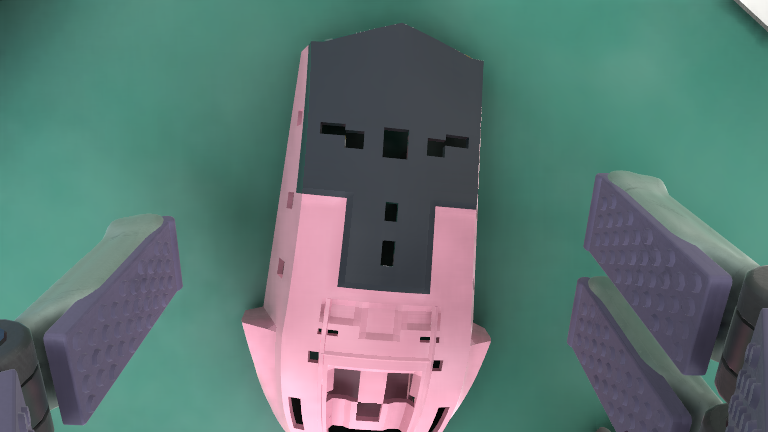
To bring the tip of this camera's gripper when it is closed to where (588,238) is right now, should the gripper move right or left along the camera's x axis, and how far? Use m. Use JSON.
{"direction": "right", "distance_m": 0.047}

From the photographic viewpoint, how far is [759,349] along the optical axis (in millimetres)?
73

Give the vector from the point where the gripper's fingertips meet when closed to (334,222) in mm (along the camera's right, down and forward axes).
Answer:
(-11, -12, 12)

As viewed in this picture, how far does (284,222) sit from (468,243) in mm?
50

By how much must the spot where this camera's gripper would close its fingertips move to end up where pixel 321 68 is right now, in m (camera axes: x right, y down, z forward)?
(-0.015, -0.051, 0.024)

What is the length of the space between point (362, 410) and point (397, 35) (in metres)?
0.099

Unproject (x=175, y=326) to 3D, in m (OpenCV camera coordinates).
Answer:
(-0.061, 0.032, 0.174)

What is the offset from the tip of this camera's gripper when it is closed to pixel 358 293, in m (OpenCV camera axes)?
(-0.005, 0.005, 0.011)

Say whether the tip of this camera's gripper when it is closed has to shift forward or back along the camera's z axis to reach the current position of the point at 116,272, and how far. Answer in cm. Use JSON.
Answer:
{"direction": "back", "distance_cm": 1.9}

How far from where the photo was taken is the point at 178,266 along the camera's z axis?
13.8 centimetres

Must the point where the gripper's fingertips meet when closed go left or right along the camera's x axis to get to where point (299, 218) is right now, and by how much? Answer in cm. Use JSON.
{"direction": "left", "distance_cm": 1.9}

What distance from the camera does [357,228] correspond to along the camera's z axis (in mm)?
140

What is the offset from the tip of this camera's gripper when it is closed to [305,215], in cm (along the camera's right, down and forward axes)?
(-1.8, -1.4, 1.4)

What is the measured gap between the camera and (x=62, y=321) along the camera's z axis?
0.095m

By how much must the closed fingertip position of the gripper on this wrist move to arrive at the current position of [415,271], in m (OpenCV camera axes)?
(0.008, 0.000, 0.011)

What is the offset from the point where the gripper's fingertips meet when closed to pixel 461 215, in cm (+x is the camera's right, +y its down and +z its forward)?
(2.0, -1.4, 1.6)

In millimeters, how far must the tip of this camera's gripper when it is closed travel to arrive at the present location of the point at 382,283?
10

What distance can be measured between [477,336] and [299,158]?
0.069 meters

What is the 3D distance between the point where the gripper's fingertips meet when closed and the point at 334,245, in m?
0.017

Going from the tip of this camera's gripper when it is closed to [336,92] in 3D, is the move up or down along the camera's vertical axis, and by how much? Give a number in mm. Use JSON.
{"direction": "up", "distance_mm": 44}
